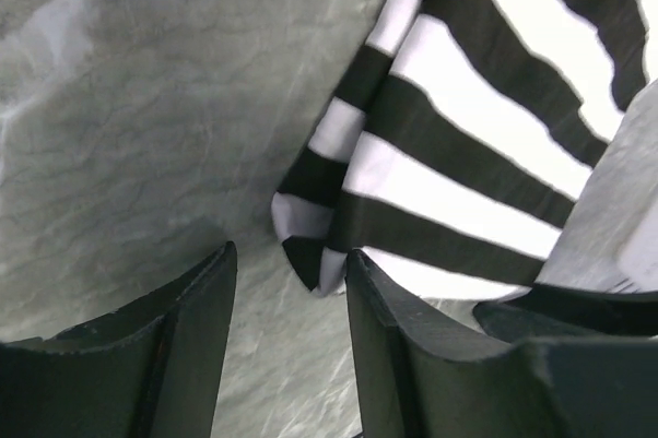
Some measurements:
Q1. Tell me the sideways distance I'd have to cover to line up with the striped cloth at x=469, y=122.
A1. Estimate: 68mm to the right.

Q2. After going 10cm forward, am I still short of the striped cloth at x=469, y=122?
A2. Nope.

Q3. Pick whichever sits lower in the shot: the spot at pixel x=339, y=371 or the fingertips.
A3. In the shot, the spot at pixel x=339, y=371 appears lower than the fingertips.

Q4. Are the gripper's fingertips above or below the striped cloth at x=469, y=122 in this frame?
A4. The gripper's fingertips appear below the striped cloth at x=469, y=122 in the frame.

